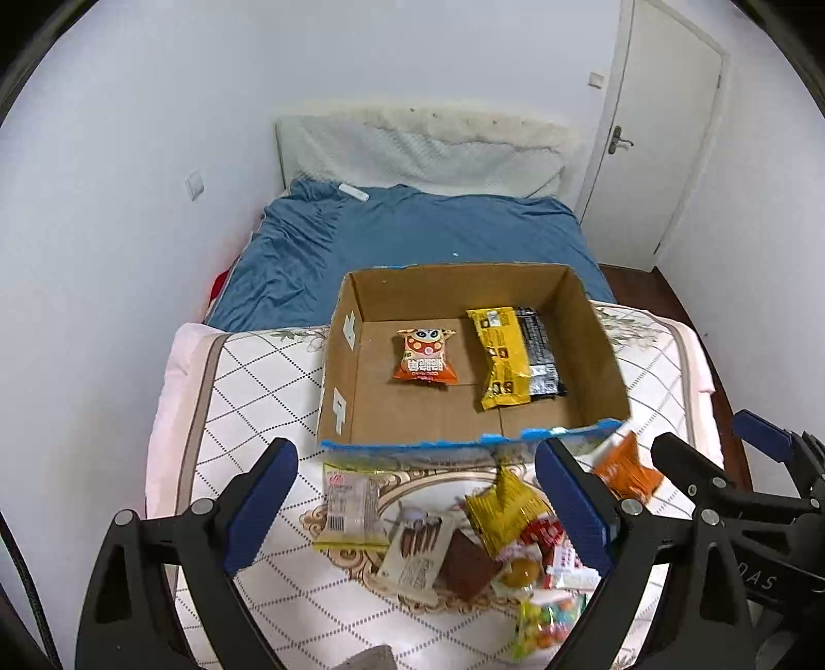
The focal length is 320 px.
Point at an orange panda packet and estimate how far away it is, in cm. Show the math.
Pixel: (425, 350)
Edge pixels: (425, 381), (430, 328)
Span in the image = sqrt((430 - 425)^2 + (381 - 328)^2) = 53 px
True span ≈ 7.2 cm
Depth = focal length * true span / span in the image = 320 * 7.2 / 53 = 43.5 cm
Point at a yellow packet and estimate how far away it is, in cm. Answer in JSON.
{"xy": [502, 510], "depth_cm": 32.4}
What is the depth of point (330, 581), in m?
0.273
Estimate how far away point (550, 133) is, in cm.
120.4
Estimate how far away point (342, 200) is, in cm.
134.7
